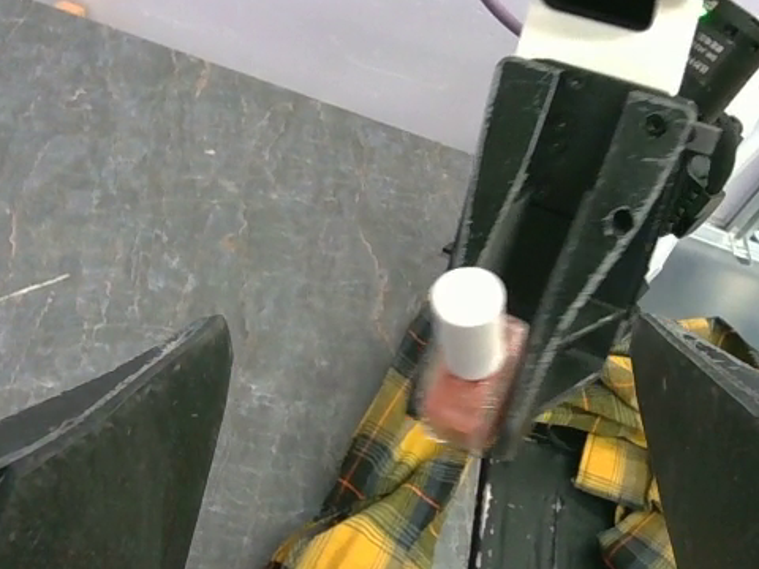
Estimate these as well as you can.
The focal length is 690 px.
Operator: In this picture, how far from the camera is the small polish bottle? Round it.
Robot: The depth of the small polish bottle is 16 centimetres.
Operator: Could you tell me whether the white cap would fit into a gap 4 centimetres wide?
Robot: yes
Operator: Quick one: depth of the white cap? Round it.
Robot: The depth of the white cap is 16 centimetres.
